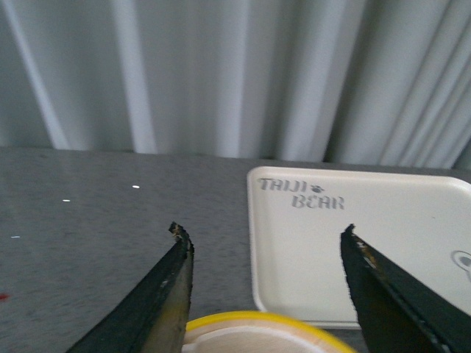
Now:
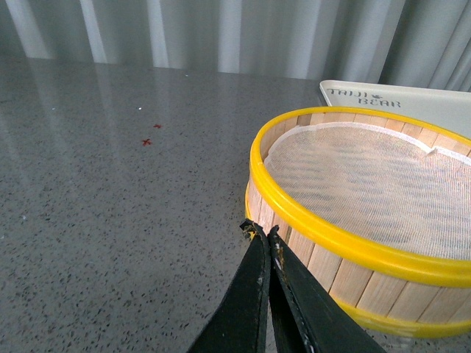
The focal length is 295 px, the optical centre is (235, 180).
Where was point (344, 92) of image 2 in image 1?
[279, 183]
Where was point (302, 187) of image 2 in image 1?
out of view
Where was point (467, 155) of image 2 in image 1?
out of view
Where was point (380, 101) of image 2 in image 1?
[319, 198]
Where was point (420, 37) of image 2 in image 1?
[367, 118]
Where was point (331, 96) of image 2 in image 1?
[259, 195]
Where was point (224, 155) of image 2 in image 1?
out of view
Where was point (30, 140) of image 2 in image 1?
out of view
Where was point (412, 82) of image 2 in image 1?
[361, 164]
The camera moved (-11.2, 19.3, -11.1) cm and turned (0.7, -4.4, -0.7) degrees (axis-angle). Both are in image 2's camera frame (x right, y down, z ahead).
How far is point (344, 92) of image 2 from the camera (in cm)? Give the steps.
Match in image 1: (279, 183)
Lens distortion: small
With the camera's turn undone = (279, 183) rotated by (-0.7, 4.4, 0.7) degrees = (302, 187)
Shift in y = 187 - 92 = 95 px
Pixels from centre = 187 - 180 = 7 px
Depth = (focal length × move down - pixels from centre × move ahead) / shift = (295 × 19.3 - 7 × (-11.1)) / 95 = (5693.5 - (-77.7)) / 95 = 5771.2 / 95 = 60.7 cm
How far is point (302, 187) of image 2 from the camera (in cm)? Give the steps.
Match in image 1: out of view, so can't triangulate
Estimated depth ≈ 26.0 cm
